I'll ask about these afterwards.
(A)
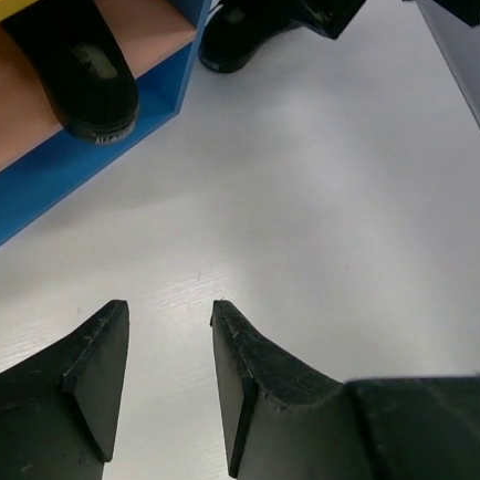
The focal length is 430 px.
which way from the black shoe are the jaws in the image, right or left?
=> right
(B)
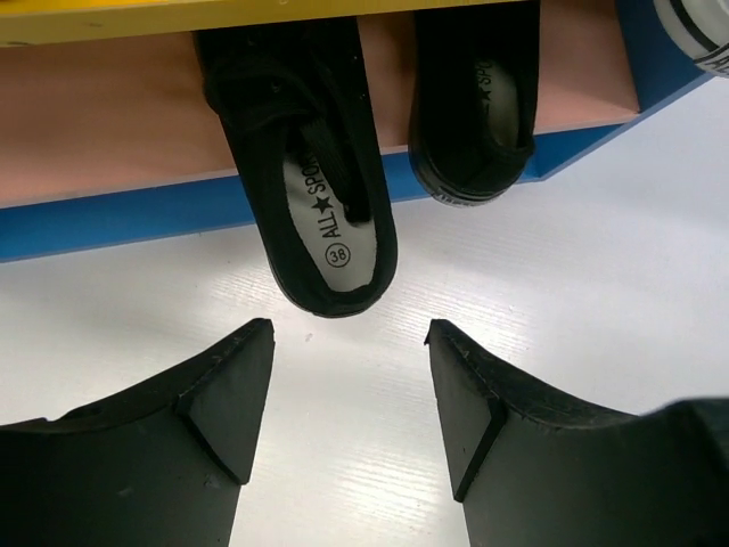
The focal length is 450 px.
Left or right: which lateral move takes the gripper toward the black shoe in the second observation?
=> right
